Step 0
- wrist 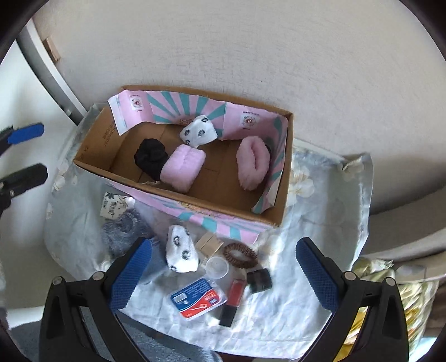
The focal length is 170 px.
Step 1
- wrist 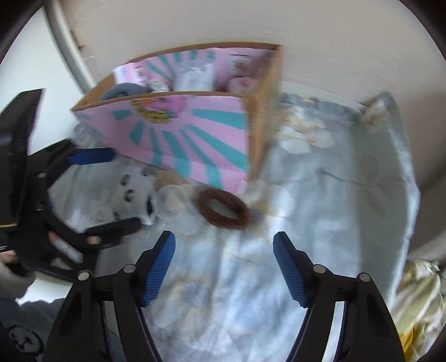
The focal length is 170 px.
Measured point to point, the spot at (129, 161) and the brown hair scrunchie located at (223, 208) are 155 mm apart.
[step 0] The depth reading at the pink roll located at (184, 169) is 255 mm.
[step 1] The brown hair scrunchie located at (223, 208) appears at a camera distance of 160 mm.
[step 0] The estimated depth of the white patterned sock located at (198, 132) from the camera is 262 mm.
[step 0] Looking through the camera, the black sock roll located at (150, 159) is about 267 mm away.
